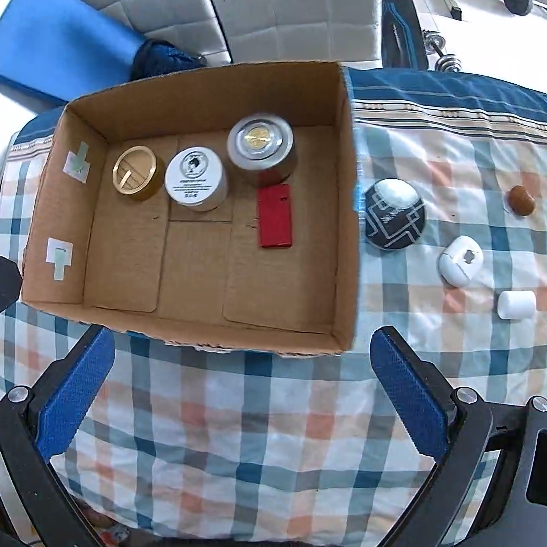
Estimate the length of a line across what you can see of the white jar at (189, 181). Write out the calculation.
Real size ≈ 6.8 cm
Endpoints: (166, 189), (224, 170)
Size in the image = √((224 - 166)² + (189 - 170)²) = 61 px
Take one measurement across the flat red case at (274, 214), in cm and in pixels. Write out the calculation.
Real size ≈ 3.5 cm
Endpoints: (258, 216), (290, 214)
Size in the image = √((290 - 258)² + (216 - 214)²) = 32 px
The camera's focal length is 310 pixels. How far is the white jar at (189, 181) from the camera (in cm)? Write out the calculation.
Depth = focal length · real size / size in the image = 310 · 6.8 / 61 = 34.6 cm
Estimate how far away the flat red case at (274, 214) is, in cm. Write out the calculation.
Depth = focal length · real size / size in the image = 310 · 3.5 / 32 = 33.9 cm
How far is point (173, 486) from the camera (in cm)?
29.8
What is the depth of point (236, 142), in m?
0.304
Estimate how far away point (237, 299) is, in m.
0.327
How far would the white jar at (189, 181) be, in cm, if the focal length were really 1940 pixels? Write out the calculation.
Depth = focal length · real size / size in the image = 1940 · 6.8 / 61 = 216.3 cm
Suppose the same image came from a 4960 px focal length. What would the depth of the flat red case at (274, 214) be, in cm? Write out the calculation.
Depth = focal length · real size / size in the image = 4960 · 3.5 / 32 = 542.5 cm
